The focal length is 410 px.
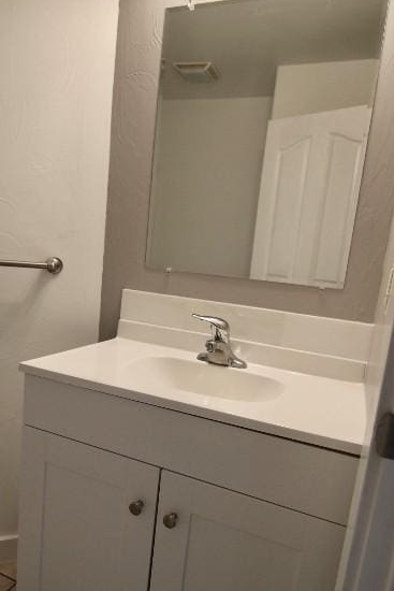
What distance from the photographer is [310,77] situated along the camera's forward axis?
1.13 meters

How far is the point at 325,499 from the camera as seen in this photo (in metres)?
0.67

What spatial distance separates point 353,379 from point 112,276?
77 centimetres

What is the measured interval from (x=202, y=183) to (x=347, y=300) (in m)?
0.52

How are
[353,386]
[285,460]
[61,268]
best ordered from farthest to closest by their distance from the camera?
[61,268] > [353,386] > [285,460]

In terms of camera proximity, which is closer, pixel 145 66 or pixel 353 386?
pixel 353 386

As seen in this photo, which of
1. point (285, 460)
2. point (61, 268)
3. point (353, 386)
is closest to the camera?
point (285, 460)

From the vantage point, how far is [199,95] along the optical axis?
1.23 m

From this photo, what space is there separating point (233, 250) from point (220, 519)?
714 millimetres

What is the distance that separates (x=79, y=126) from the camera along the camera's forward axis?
1.23 m

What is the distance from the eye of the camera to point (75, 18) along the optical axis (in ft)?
3.95

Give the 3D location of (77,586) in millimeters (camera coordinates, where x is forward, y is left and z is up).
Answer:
(869, 273, -668)

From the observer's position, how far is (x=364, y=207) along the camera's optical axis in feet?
3.55

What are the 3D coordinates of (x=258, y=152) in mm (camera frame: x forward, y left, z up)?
(1171, -163, 385)

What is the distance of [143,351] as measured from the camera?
1143mm

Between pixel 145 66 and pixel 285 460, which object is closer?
pixel 285 460

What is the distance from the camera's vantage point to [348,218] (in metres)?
1.10

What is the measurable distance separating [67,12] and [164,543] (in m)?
1.37

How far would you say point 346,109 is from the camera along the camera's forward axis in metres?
1.10

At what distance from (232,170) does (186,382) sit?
0.60 metres

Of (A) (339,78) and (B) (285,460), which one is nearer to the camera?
(B) (285,460)

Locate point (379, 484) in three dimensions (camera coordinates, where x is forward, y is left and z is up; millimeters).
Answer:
(453, -203, -211)

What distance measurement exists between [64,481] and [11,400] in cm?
45
